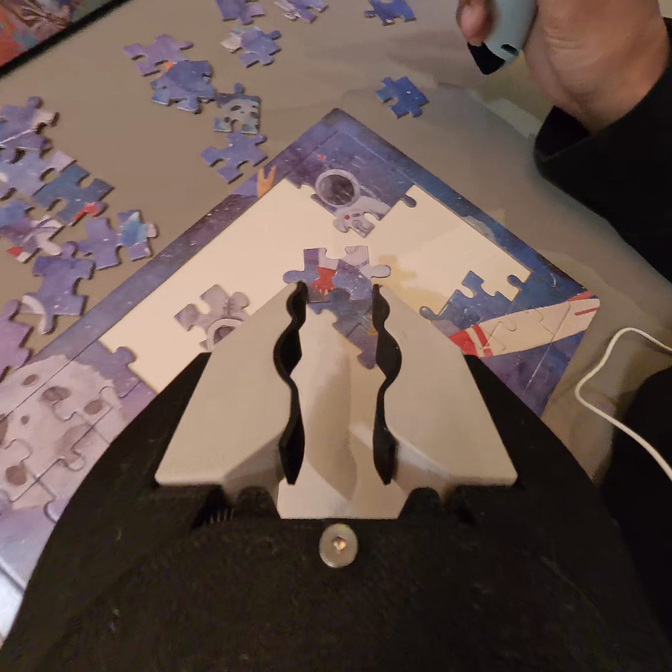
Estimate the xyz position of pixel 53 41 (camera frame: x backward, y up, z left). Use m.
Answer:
(-0.208, 0.190, 0.181)

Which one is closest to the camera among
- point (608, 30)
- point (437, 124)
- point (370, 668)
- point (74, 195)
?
point (370, 668)

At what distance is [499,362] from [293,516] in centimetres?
13.4

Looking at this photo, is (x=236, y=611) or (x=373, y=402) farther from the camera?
(x=373, y=402)

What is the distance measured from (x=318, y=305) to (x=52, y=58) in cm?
23.3

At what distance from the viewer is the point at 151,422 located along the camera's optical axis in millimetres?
76

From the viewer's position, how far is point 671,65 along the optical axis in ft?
0.474

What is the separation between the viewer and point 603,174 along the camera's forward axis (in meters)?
0.183

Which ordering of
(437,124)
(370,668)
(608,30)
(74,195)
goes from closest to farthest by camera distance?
(370,668) → (608,30) → (74,195) → (437,124)

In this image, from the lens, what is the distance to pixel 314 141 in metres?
0.211

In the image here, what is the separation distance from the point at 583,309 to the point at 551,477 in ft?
0.595

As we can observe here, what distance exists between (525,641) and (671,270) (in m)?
0.265

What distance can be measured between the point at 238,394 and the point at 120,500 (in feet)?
0.098

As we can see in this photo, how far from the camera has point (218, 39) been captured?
0.224 m

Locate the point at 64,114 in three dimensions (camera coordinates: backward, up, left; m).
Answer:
(-0.197, 0.134, 0.163)

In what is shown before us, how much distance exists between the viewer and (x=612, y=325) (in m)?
0.199

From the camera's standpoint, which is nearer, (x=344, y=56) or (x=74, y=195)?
(x=74, y=195)

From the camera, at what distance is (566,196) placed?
222 millimetres

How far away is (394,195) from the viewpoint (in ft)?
0.677

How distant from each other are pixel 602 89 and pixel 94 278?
0.286 meters

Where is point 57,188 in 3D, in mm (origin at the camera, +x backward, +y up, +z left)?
(-183, 82, 154)

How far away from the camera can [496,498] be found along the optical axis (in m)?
0.061

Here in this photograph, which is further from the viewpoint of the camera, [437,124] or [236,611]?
[437,124]
